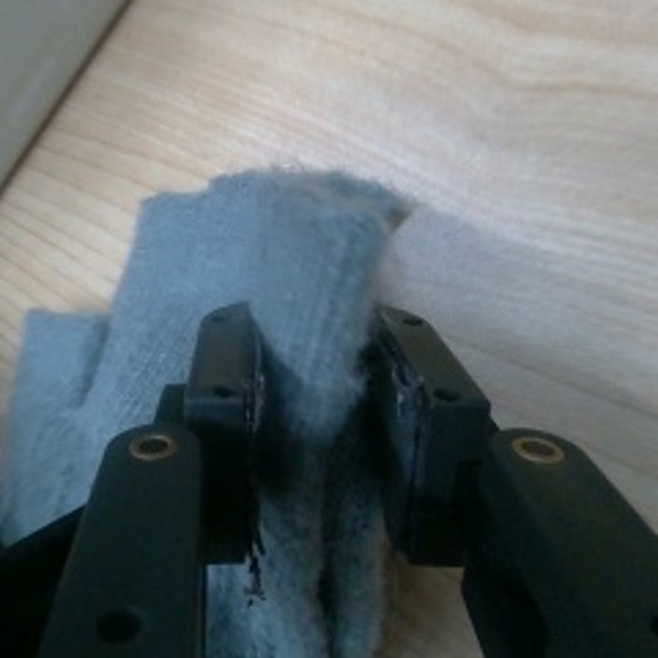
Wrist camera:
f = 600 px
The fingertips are 24 mm off the table.
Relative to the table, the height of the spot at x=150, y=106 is 0 mm.
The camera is 127 mm above the table.
